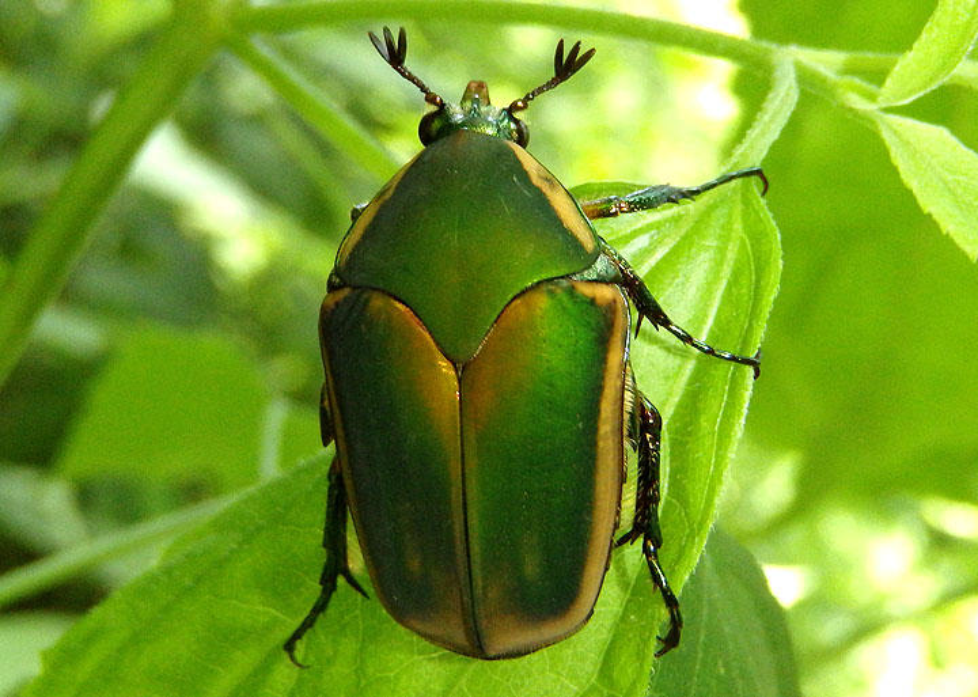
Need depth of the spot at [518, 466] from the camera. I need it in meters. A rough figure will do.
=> approx. 0.06 m
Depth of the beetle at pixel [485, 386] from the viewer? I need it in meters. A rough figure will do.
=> approx. 0.07 m
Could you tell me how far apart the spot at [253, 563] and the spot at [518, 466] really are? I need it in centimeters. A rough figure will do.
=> approx. 1 cm
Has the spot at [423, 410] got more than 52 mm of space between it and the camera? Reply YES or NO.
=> YES
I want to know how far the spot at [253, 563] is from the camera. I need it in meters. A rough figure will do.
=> approx. 0.06 m
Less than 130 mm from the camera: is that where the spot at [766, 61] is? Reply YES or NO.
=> YES
